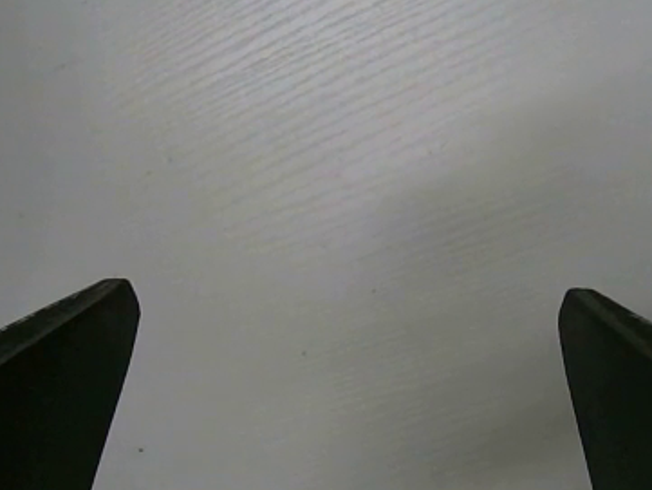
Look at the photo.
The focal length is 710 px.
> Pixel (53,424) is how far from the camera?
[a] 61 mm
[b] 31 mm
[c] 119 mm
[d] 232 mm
[c]
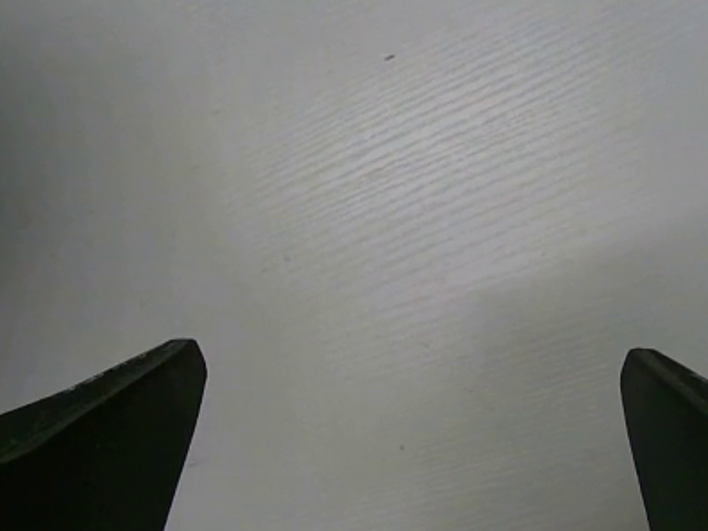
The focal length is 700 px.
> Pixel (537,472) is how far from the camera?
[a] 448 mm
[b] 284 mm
[b]
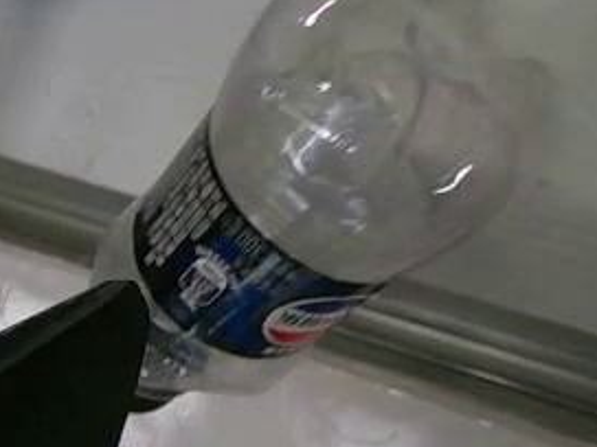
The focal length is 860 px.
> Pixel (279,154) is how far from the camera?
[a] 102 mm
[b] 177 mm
[b]
